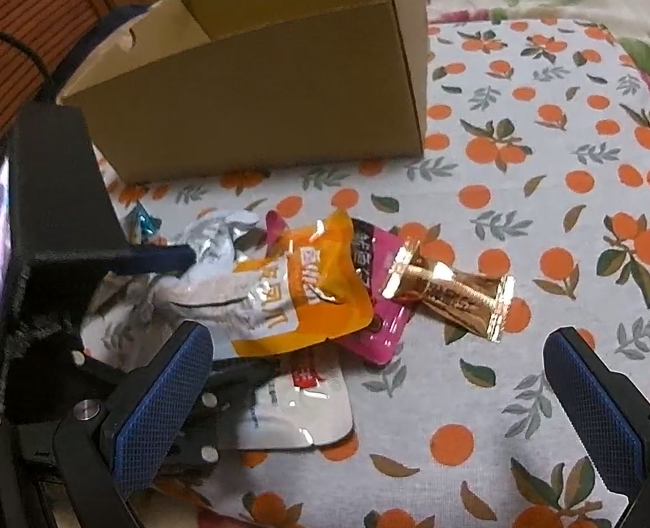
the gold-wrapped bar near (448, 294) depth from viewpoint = 20.1 cm
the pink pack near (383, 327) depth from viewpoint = 20.9 cm
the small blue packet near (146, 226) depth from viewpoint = 31.2 cm
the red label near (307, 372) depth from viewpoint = 21.1 cm
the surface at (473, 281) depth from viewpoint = 20.0 cm
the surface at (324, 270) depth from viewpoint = 18.8 cm
